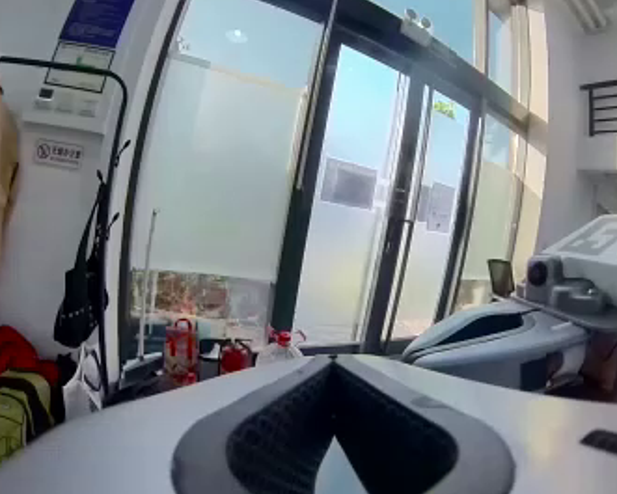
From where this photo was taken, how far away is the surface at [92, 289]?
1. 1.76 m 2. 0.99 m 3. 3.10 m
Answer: 2. 0.99 m
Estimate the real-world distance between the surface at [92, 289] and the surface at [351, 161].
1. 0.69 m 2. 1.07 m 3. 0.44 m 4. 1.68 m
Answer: 4. 1.68 m
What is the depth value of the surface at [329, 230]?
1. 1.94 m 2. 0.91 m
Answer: 1. 1.94 m
